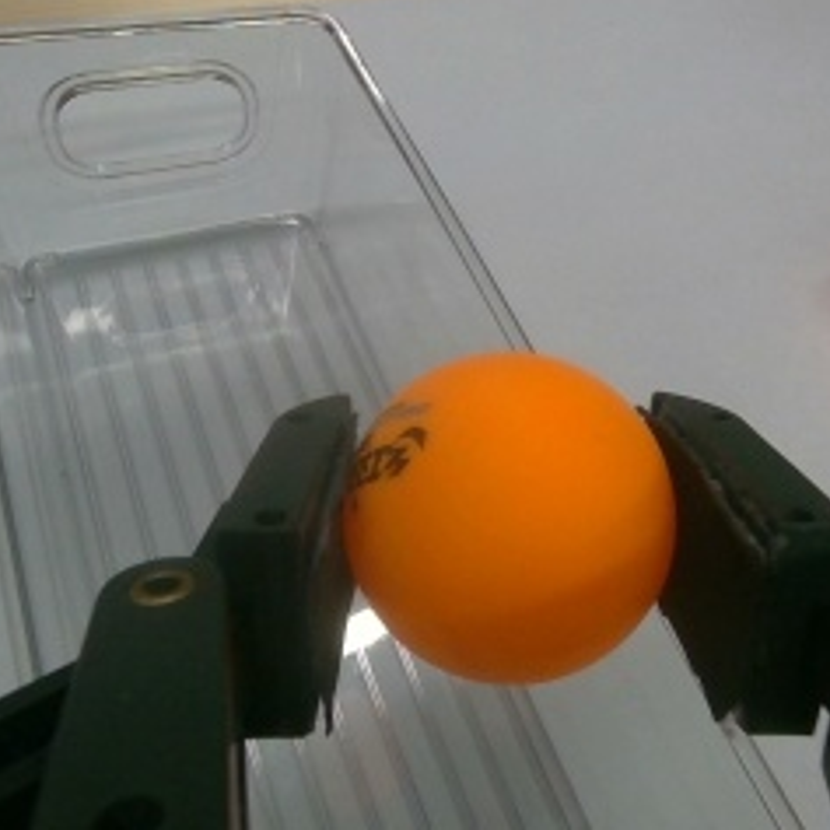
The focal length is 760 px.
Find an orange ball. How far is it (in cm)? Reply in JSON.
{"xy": [513, 492], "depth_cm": 6.9}
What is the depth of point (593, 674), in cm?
19.9
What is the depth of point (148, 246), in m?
0.240
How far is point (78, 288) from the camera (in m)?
0.227
